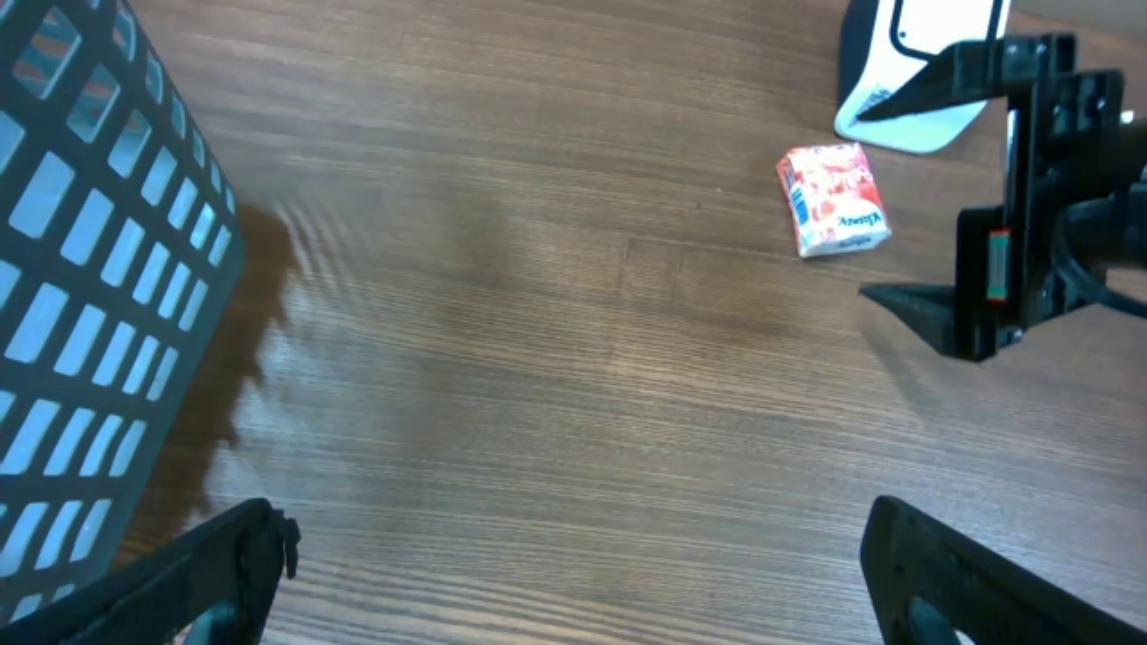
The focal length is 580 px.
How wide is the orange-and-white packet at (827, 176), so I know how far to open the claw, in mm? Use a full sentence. The physical width of the orange-and-white packet at (827, 176) comes out to 54 mm.
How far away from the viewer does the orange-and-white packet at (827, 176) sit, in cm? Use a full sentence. The distance from the camera to the orange-and-white packet at (827, 176) is 38.1 cm.
